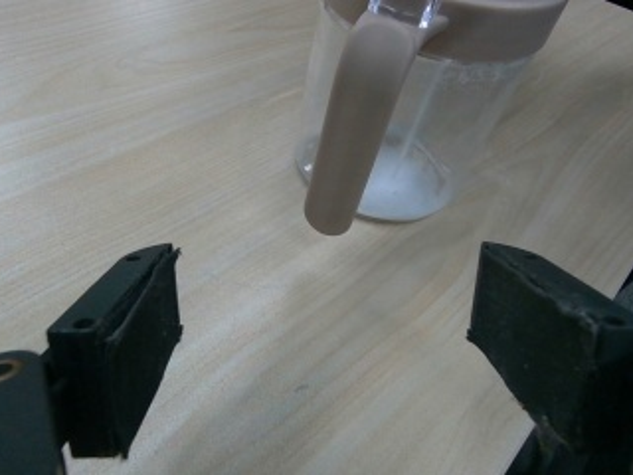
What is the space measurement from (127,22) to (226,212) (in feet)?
0.576

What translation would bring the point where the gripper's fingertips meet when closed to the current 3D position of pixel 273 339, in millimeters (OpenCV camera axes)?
(-18, 27, 33)

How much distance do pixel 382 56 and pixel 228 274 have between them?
0.093 metres

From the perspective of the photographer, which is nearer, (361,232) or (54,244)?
(54,244)

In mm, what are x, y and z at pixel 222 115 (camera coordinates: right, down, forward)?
(-49, -64, 222)

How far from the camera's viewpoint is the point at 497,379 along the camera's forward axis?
0.152 metres

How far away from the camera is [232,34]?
279mm

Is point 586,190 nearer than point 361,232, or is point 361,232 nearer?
point 361,232

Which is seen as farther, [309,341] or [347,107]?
[309,341]

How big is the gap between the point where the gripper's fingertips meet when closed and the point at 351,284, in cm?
5.6

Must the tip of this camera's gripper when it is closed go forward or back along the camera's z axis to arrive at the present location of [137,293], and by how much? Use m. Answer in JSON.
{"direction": "back", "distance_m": 0.036}

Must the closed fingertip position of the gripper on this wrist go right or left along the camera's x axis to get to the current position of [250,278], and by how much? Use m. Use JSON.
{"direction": "left", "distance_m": 0.028}

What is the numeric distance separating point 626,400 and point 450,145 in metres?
0.114

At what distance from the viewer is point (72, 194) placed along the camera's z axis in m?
0.172

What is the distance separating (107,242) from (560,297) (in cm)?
14.9

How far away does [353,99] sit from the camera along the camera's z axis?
0.118 meters

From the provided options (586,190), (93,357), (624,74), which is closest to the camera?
(93,357)

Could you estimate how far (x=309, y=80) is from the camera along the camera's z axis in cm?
17.9

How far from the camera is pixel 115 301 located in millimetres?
71

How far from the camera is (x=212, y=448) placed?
0.122 meters

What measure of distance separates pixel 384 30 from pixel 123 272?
0.086 m

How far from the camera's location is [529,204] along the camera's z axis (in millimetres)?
216

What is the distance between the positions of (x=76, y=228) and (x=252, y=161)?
82mm

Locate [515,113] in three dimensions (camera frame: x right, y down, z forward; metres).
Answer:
(0.121, -0.076, 0.269)

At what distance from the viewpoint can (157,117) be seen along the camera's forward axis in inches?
8.38

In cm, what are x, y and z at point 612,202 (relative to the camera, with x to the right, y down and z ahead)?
(15.1, -1.8, 22.7)

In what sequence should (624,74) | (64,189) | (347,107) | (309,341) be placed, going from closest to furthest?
(347,107) < (309,341) < (64,189) < (624,74)
